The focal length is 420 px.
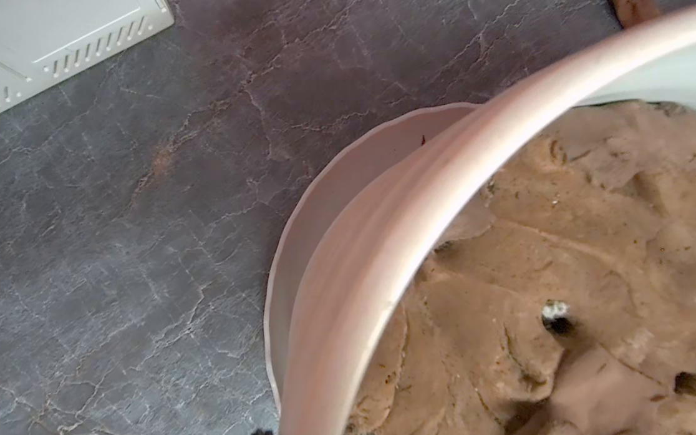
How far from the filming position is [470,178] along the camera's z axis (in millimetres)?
73

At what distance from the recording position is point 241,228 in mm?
234

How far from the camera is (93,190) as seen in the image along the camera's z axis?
223mm

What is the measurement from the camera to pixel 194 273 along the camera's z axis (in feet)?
0.754

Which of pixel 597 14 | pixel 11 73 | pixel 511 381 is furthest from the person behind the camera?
pixel 597 14

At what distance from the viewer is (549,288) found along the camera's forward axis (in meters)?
0.133

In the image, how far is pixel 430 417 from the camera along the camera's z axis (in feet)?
0.420

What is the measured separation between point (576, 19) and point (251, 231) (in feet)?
0.736

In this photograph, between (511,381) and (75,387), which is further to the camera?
(75,387)

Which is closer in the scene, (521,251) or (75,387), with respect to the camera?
(521,251)

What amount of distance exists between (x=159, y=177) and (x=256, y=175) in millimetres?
55

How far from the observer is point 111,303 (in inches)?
8.77

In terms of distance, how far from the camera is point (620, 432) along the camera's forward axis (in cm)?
13.1

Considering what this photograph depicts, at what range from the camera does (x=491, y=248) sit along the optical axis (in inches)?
5.25

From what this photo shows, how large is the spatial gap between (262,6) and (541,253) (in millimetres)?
195

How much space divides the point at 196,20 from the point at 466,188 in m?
0.218

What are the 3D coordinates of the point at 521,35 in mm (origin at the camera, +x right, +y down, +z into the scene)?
(100, -100, 261)

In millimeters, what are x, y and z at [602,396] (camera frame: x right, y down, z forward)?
(72, 48, 132)

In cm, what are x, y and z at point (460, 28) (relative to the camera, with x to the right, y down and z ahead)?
(6.4, -10.4, 25.6)

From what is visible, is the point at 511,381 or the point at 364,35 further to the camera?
the point at 364,35

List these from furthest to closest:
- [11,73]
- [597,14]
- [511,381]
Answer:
[597,14] → [11,73] → [511,381]

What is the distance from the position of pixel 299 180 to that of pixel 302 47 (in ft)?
0.237

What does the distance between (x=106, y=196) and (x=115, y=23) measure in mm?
87
